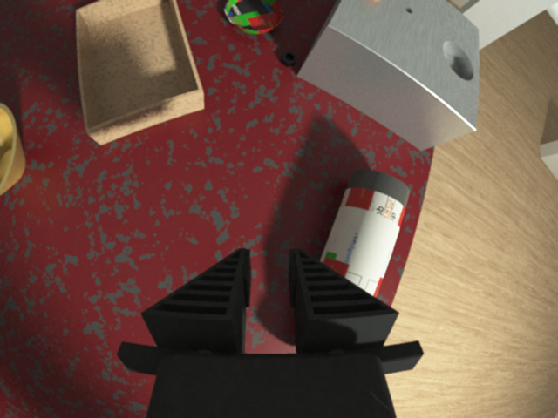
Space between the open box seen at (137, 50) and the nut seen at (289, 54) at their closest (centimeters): 7.5 centimetres
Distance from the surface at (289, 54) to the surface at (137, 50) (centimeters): 13.4 centimetres
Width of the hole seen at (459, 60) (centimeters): 4.0 centimetres
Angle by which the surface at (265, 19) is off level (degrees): 0°
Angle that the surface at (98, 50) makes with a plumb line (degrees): 90°
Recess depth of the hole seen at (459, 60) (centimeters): 1.3 centimetres
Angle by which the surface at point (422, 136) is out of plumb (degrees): 0°
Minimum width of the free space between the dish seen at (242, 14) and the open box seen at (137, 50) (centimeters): 4.2 centimetres
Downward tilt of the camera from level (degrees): 76°
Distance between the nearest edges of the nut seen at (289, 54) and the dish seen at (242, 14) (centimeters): 2.6 centimetres
